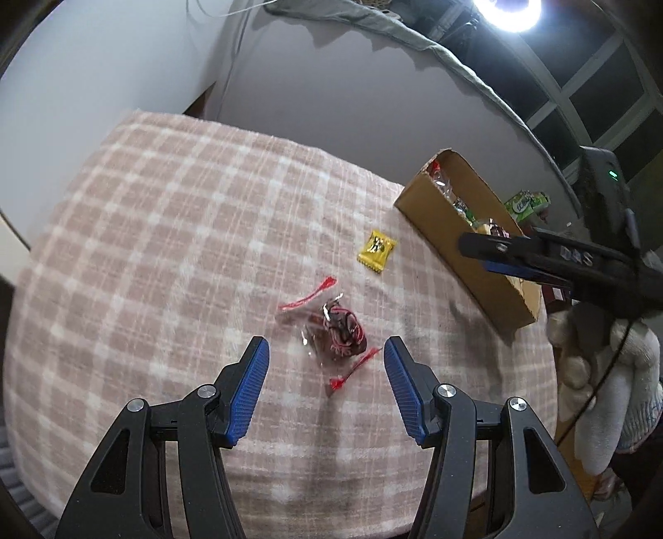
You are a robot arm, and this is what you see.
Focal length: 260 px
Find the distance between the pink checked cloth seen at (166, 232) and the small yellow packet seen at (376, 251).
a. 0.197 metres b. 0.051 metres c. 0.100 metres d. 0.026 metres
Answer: a. 0.197 metres
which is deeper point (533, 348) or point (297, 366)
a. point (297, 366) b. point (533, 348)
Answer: b. point (533, 348)
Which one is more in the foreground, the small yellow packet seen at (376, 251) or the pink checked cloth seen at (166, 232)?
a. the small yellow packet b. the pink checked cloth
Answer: b. the pink checked cloth
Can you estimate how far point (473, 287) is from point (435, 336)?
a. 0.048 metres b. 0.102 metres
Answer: b. 0.102 metres
